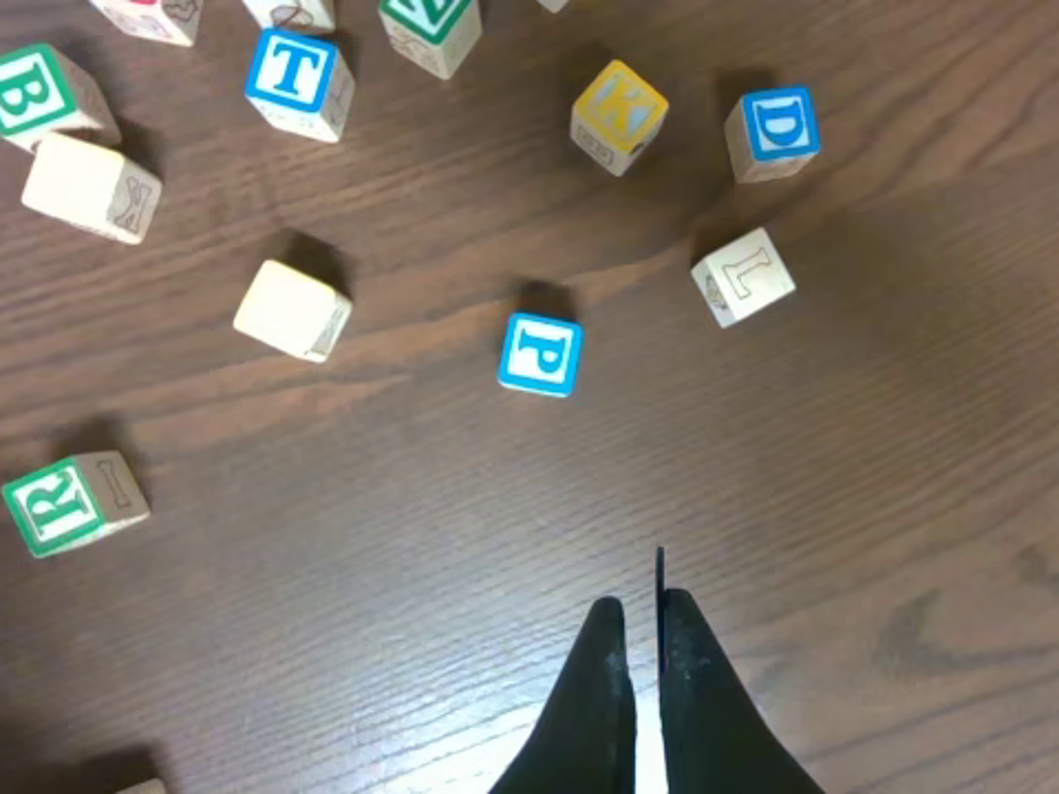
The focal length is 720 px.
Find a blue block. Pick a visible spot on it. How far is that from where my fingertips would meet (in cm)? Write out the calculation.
Where the fingertips would meet: at (625, 656), depth ≈ 9.5 cm
Blue block: at (541, 340), depth ≈ 29.3 cm
Ahead = object depth - fingertip depth = 29.3 - 9.5 = 19.8 cm
Right of the fingertips ≈ -3.5 cm
Down from the fingertips ≈ -5.7 cm
Total distance = √(ahead² + right² + down²) = √(19.8² + (-3.5)² + (-5.7)²) = 20.9 cm
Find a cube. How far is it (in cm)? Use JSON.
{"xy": [43, 98], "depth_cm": 27.3}
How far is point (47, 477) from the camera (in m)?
0.266
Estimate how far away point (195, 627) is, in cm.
30.0
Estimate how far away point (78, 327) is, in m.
0.299
